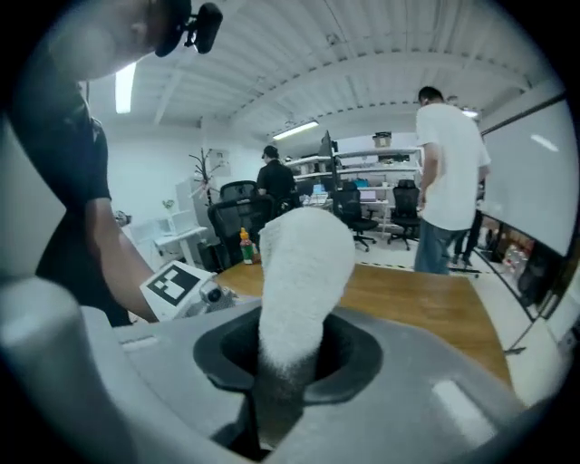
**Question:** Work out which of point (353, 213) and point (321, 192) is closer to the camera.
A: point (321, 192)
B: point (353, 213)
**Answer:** B

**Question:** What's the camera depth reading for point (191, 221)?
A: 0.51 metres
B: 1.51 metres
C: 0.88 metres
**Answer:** B

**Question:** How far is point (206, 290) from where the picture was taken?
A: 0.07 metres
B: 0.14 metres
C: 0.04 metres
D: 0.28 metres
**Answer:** B

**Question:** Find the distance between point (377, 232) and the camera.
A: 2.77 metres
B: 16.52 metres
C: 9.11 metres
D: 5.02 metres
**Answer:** A

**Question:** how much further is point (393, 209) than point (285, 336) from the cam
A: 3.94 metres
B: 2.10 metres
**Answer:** B

